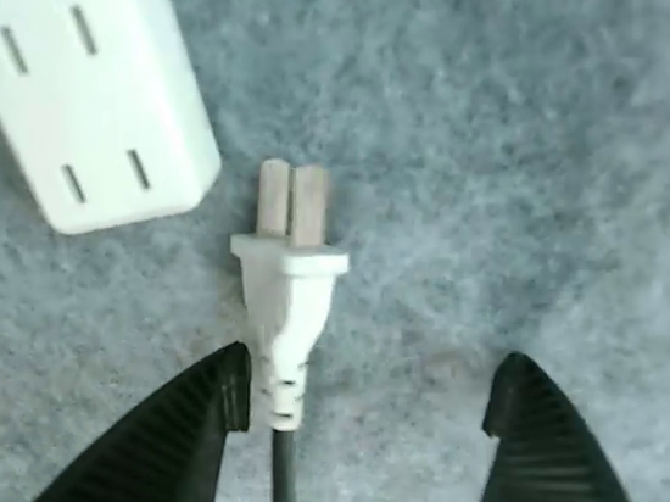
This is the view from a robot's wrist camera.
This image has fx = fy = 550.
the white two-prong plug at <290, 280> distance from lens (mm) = 115
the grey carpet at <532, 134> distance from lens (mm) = 120
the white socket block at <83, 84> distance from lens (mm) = 94
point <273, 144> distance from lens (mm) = 118
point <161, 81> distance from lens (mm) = 96
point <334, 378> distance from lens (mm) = 146
